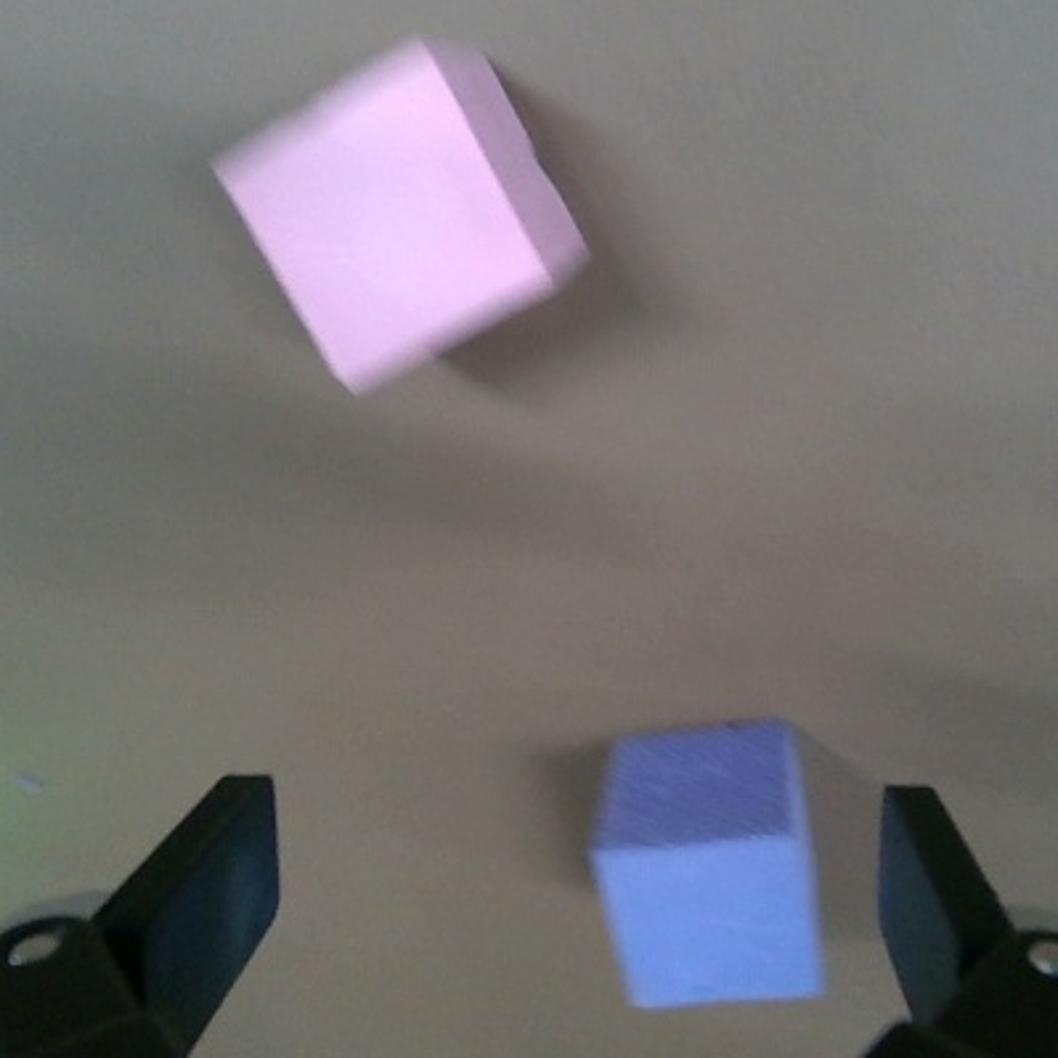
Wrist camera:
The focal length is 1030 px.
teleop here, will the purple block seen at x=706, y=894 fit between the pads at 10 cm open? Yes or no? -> Yes.
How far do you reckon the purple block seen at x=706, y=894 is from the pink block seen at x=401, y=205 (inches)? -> 8.1
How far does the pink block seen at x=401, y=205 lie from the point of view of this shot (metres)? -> 0.243
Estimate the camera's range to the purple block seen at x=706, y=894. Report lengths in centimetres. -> 29.1
